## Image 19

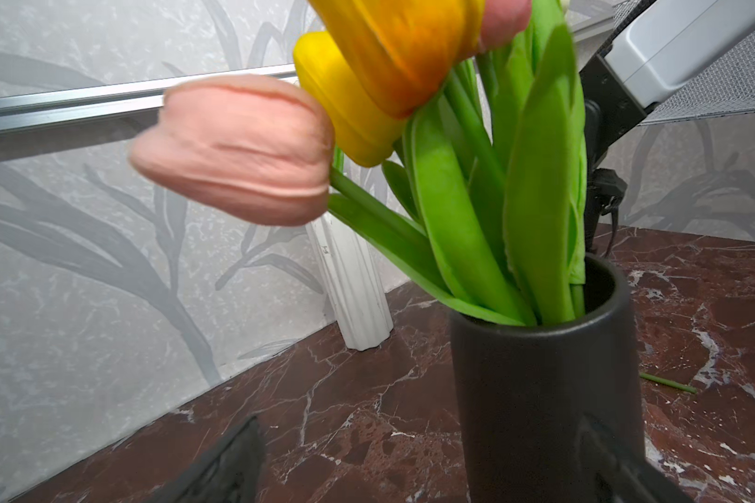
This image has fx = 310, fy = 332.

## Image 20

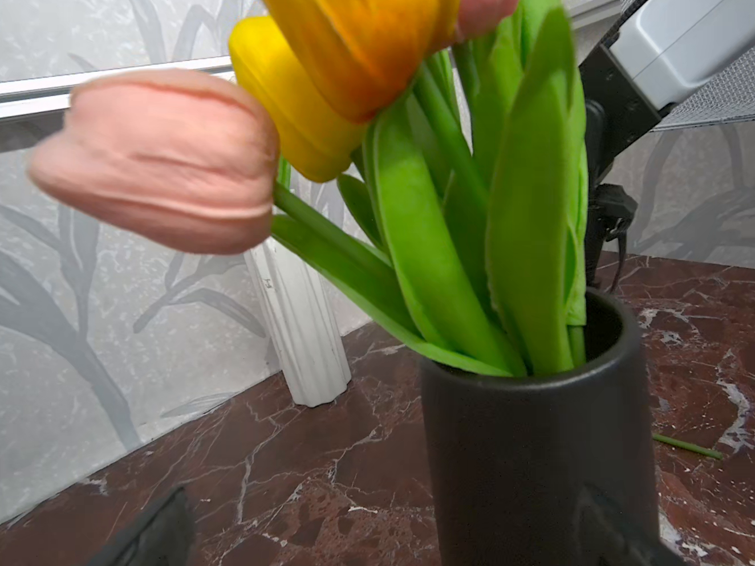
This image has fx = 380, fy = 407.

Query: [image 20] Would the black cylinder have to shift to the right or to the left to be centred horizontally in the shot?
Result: Left.
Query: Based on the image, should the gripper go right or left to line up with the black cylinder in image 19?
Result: Right.
